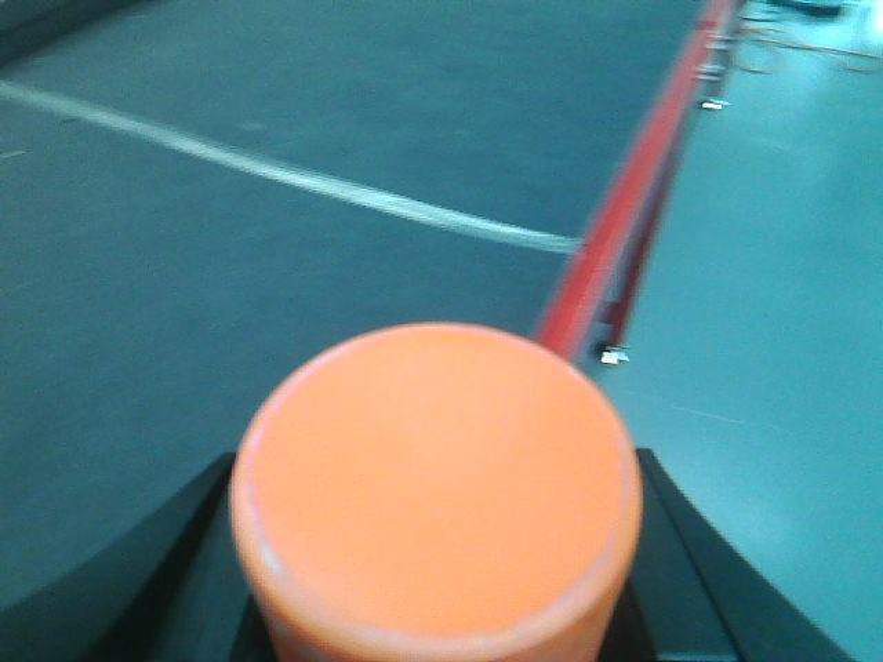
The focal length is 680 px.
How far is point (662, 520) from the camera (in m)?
0.094
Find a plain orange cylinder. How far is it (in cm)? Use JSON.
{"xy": [436, 490], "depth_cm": 8.2}
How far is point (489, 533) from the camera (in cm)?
7.8
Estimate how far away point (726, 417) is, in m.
1.700
